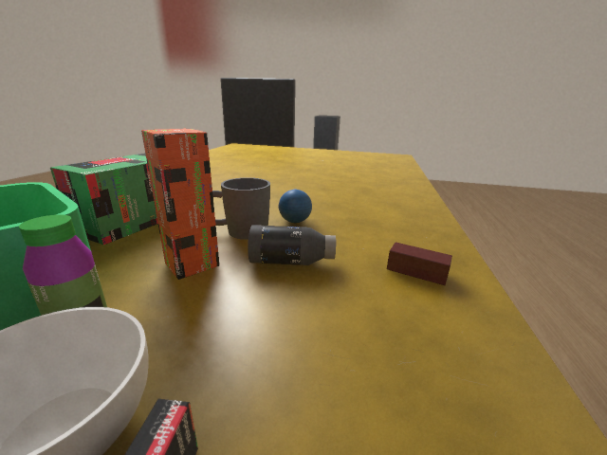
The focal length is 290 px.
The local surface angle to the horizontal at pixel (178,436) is 89°.
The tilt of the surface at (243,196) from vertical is 2°.
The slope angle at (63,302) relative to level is 90°.
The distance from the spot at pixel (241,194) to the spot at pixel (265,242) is 0.093 m.
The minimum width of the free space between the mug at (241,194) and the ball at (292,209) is 0.024 m.
